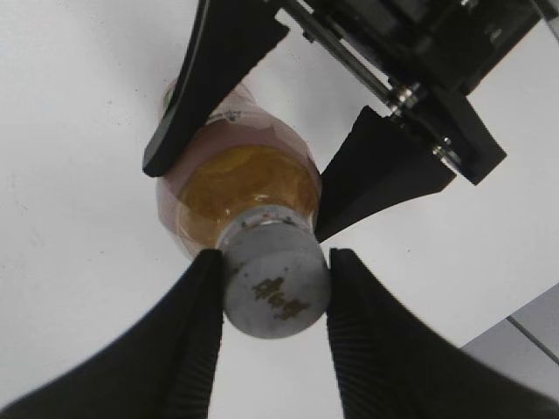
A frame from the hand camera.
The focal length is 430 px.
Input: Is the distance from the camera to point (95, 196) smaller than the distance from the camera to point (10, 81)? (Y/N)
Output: N.
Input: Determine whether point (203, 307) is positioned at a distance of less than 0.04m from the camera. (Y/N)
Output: N.
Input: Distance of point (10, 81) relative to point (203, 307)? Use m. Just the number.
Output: 0.247
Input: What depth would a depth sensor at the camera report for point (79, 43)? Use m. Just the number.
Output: 0.270
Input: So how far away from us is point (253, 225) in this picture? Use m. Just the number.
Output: 0.118
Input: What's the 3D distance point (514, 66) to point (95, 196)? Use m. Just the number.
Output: 0.366
